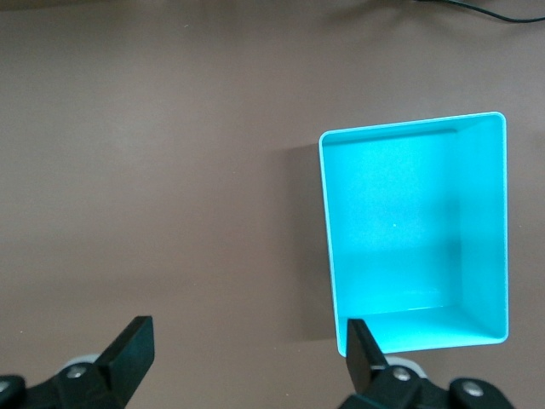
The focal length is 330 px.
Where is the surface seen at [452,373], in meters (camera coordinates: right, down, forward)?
(0.315, 0.297, 0.578)

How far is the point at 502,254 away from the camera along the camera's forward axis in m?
0.448

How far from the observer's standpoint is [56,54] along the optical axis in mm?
521

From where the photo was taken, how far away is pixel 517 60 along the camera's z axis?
504 millimetres

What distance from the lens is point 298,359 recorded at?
0.582 metres

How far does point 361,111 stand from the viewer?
0.521 meters

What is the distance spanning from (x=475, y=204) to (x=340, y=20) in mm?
349

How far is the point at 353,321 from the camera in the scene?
0.141 metres

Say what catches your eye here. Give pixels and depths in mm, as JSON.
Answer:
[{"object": "bin", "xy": [484, 222], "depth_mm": 480}]

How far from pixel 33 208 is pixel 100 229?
0.391 ft

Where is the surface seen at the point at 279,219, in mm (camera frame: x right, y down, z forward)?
(9, 22, 548)

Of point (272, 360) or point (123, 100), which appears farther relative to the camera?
point (272, 360)

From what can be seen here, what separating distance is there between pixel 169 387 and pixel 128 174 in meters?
0.391

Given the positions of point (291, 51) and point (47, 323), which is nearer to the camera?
point (291, 51)

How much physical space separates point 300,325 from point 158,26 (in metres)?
0.541

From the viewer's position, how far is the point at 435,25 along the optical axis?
50.0 centimetres

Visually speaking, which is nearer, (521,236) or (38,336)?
(521,236)

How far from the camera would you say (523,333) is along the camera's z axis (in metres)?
0.563
